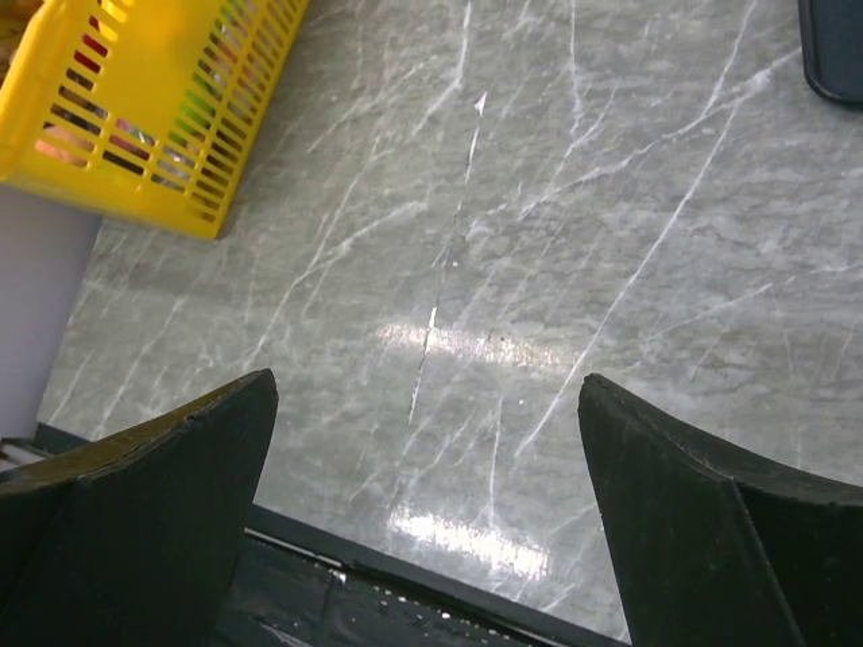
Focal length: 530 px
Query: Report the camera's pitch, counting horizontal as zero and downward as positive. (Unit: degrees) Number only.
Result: 63
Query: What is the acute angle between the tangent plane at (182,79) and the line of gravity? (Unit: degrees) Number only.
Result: 6
